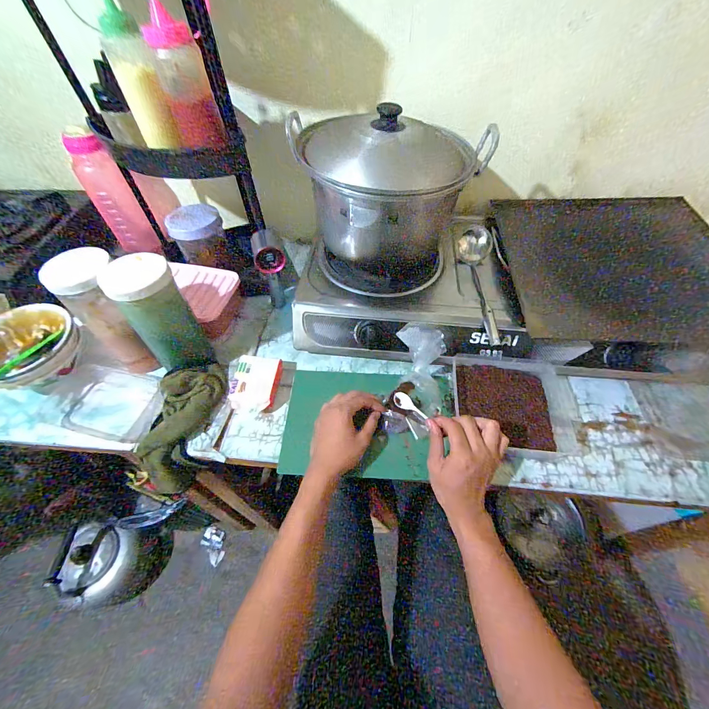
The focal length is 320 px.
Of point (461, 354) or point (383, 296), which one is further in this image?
point (383, 296)

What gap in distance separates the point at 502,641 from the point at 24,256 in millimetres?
1171

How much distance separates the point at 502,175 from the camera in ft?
2.352

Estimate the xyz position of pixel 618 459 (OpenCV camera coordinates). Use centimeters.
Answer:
(40.2, 16.0, 49.3)

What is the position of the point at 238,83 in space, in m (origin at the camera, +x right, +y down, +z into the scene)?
(-0.216, -0.505, 0.605)

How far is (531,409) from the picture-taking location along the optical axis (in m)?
0.529

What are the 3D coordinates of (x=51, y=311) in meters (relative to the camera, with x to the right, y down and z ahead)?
(-0.579, -0.083, 0.619)

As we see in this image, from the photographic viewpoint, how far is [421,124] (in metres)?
0.524

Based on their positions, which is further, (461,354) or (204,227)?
(204,227)

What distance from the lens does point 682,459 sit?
0.492m

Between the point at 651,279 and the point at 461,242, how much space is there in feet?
1.094

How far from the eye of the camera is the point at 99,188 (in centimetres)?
71.3

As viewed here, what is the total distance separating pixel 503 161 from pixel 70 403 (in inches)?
38.47

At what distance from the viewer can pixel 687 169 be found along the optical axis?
2.325ft

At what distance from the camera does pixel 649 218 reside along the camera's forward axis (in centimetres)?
58.8

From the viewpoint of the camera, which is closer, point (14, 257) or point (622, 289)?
point (622, 289)

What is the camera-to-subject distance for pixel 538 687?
337 mm

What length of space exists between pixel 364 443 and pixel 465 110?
2.196 ft

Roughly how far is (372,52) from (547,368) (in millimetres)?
633

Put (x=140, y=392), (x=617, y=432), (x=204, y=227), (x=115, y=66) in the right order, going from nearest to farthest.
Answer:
(x=115, y=66) → (x=617, y=432) → (x=140, y=392) → (x=204, y=227)

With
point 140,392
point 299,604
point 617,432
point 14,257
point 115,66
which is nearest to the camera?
point 299,604

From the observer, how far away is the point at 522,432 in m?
0.515

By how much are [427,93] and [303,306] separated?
48.1 cm
